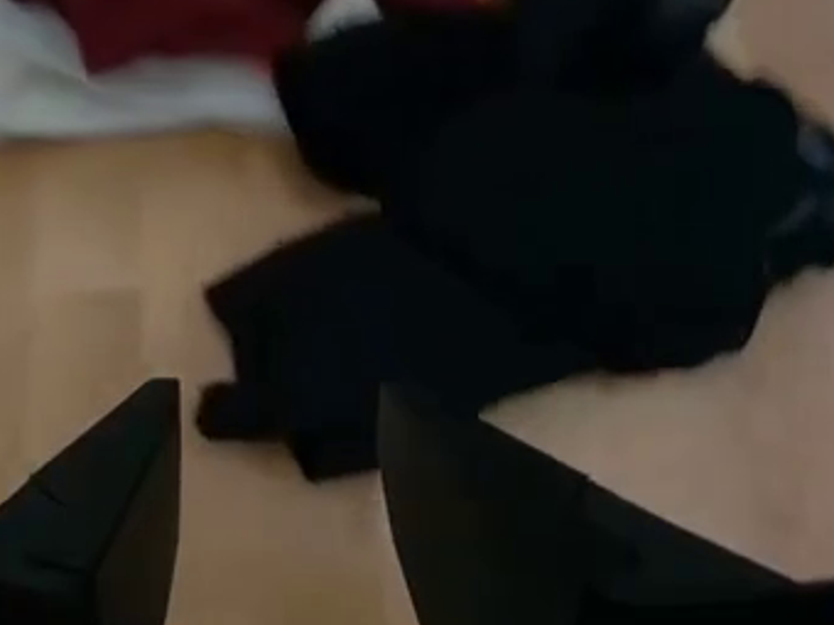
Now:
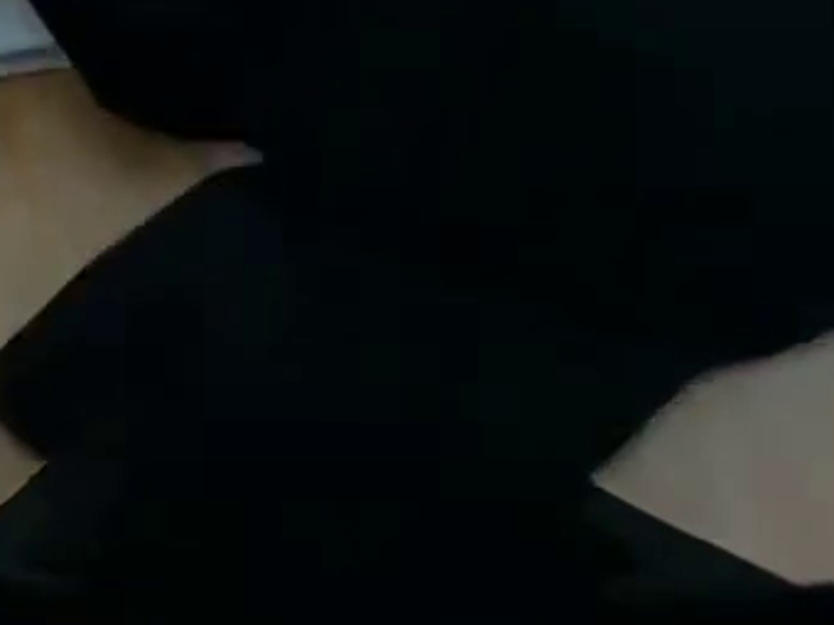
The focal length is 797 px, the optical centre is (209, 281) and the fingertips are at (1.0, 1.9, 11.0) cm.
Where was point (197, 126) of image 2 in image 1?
[355, 186]
